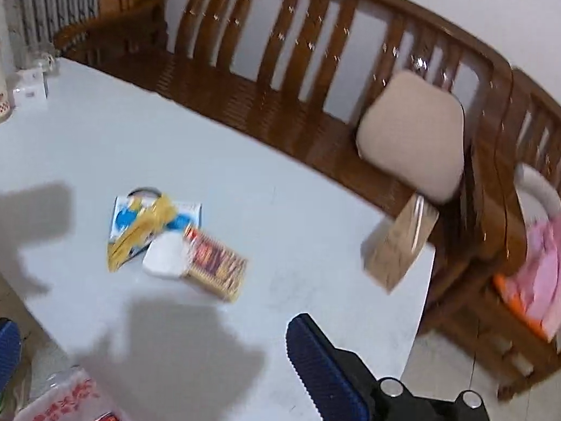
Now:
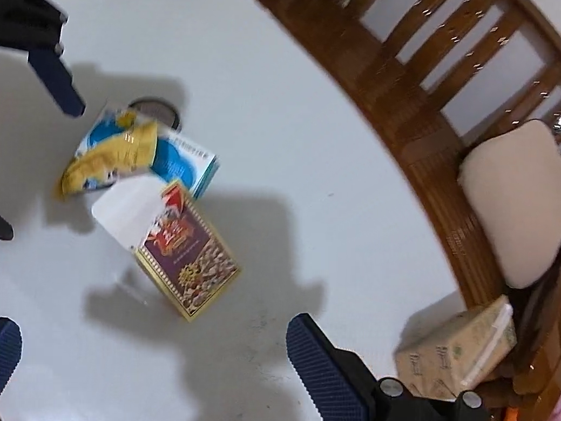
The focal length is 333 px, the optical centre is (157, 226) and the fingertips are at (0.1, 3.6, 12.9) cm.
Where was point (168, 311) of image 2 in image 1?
[218, 303]
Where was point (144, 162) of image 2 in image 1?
[169, 220]
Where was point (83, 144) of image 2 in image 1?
[113, 230]
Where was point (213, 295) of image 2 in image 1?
[240, 279]
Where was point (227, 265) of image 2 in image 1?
[239, 259]
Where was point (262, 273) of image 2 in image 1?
[258, 259]
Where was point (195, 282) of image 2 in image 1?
[228, 275]
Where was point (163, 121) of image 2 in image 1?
[157, 197]
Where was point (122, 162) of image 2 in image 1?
[158, 223]
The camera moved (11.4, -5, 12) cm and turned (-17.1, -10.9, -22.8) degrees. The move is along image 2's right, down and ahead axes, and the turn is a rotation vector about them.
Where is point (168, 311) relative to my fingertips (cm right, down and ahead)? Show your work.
Match in image 1: (218, 303)
Lens distortion: small
With the camera's turn undone = (218, 303) rotated by (17.1, 10.9, 22.8) degrees = (266, 236)
Disparity in x = 266 - 168 = 98 px
Pixels from centre = 266 - 157 = 109 px
Depth = (focal length · move right - pixels from centre · move ahead) / disparity = (333 · 11.4 - 109 · 12) / 98 = (3796.2 - 1308) / 98 = 2488.2 / 98 = 25.4 cm
Right of the camera = (x - centre x) · depth / focal length = (168 - 157) · 25.4 / 333 = 0.8 cm
Down from the camera = (y - centre y) · depth / focal length = (311 - 226) · 25.4 / 333 = 6.5 cm
Offset = (right, down, depth) - fingertips = (0.8, 6.5, 25.4) - (0.1, 3.6, 12.9) = (0.7, 2.9, 12.5) cm
Between the fingers? no
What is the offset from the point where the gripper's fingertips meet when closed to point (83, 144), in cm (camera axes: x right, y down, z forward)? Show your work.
Match in image 1: (113, 230)
Lens distortion: small
With the camera's turn undone = (113, 230) rotated by (17.1, 10.9, 22.8) degrees = (197, 125)
Disparity in x = 197 - 83 = 114 px
Pixels from centre = 197 - 157 = 40 px
Depth = (focal length · move right - pixels from centre · move ahead) / disparity = (333 · 11.4 - 40 · 12) / 114 = (3796.2 - 480) / 114 = 3316.2 / 114 = 29.1 cm
Right of the camera ≈ -6.6 cm
Down from the camera ≈ -7.5 cm
Offset = (right, down, depth) - fingertips = (-6.6, -7.5, 29.1) - (0.1, 3.6, 12.9) = (-6.7, -11.1, 16.2) cm
Between the fingers? no
